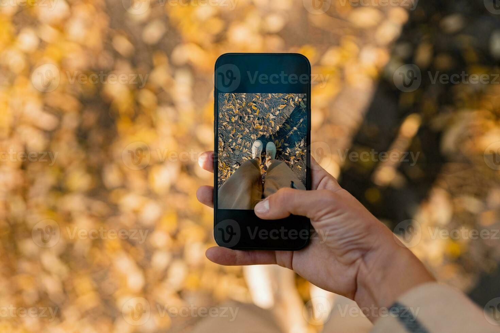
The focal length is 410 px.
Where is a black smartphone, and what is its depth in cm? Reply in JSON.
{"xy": [260, 147], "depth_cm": 31.1}
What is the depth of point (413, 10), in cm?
42.5
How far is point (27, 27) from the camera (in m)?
0.432
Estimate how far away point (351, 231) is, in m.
0.269
